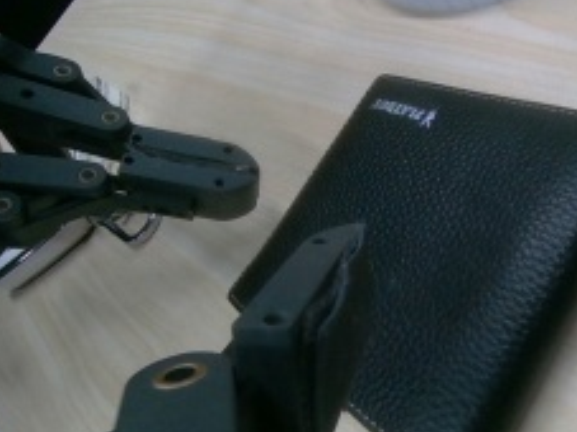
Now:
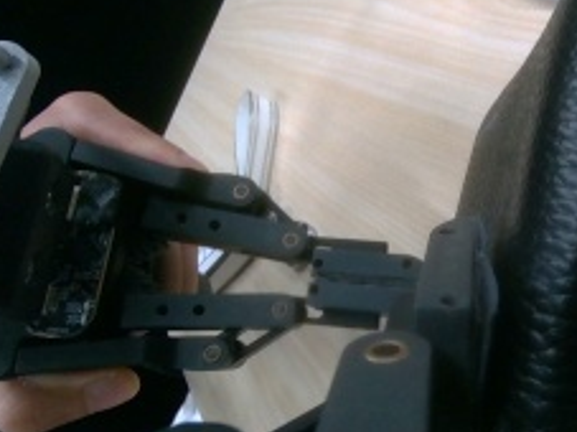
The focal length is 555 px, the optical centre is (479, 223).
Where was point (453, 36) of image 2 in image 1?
[321, 36]
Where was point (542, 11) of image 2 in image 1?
[402, 18]
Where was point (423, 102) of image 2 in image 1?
[287, 90]
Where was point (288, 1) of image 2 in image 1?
[151, 3]
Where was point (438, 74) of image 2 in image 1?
[304, 67]
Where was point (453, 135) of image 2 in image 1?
[314, 116]
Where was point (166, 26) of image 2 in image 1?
out of view
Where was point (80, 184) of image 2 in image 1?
out of view
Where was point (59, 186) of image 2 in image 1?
out of view
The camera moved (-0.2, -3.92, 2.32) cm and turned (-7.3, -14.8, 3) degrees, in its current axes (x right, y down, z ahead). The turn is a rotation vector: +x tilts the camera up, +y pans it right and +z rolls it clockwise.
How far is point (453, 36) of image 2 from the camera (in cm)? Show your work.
Match in image 1: (321, 36)
Lens distortion: small
Without the rotation = (321, 36) rotated by (7.3, 14.8, -3) degrees = (453, -32)
Parallax in y = -32 - 36 = -68 px
Pixels from centre = -32 - 223 = -255 px
Depth = (focal length × move down - pixels from centre × move ahead) / parallax = (555 × (-3.92) - (-255) × 2.32) / (-68) = (-2175.6 - (-591.6)) / (-68) = -1584 / (-68) = 23.3 cm
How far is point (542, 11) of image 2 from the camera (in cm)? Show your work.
Match in image 1: (402, 18)
Lens distortion: small
Without the rotation = (402, 18) rotated by (7.3, 14.8, -3) degrees = (533, -65)
Parallax in y = -65 - 11 = -76 px
Pixels from centre = -65 - 223 = -288 px
Depth = (focal length × move down - pixels from centre × move ahead) / parallax = (555 × (-3.92) - (-288) × 2.32) / (-76) = (-2175.6 - (-668.16)) / (-76) = -1507.44 / (-76) = 19.8 cm
